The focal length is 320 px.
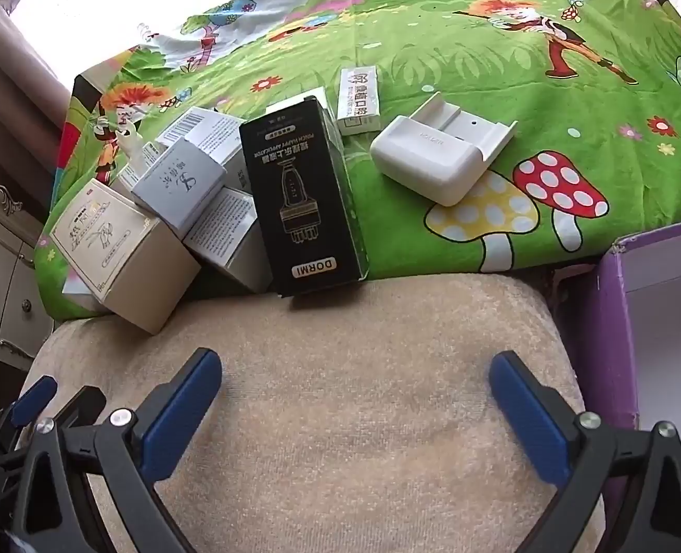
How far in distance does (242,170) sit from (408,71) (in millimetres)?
180

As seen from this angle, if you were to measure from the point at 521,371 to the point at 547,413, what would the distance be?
2.0cm

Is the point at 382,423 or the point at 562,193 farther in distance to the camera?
the point at 562,193

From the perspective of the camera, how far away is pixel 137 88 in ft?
1.332

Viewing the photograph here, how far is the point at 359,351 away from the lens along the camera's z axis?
0.112 metres

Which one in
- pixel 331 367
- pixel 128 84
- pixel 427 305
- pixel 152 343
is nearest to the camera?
pixel 331 367

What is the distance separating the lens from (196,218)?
0.152 m

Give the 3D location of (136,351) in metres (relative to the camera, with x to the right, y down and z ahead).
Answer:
(-0.118, 0.045, 0.154)

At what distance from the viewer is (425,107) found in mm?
190

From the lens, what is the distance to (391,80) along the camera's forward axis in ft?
0.780

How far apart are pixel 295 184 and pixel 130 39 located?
29.44 inches

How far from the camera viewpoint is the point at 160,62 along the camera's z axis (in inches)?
16.95

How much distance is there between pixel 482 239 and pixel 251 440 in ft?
0.461

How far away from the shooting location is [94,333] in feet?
0.618

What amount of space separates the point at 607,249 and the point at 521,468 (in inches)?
5.24

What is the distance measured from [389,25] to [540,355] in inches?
15.65

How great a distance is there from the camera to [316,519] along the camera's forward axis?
0.071 meters

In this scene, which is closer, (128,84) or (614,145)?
(614,145)

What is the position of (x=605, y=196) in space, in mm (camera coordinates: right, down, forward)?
(158, -45, 138)

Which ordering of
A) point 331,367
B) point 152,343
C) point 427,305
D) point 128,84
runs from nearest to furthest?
point 331,367
point 427,305
point 152,343
point 128,84

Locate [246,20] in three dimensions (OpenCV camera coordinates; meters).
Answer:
(-0.182, -0.468, 0.434)

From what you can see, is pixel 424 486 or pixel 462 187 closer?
pixel 424 486

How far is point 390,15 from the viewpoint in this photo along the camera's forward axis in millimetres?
323
